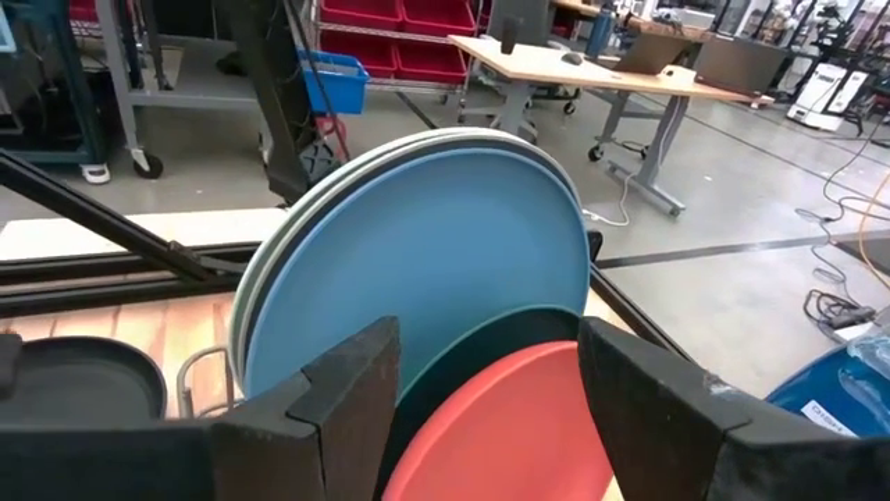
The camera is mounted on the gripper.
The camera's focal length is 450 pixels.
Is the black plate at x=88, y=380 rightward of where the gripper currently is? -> Nope
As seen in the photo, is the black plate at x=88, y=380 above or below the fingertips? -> Below
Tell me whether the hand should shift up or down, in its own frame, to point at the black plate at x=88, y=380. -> down
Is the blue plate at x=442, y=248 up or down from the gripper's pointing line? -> down
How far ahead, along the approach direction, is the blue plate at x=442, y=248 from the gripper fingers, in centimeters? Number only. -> 17
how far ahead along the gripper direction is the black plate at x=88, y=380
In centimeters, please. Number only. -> 23
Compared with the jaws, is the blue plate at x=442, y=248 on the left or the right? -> left
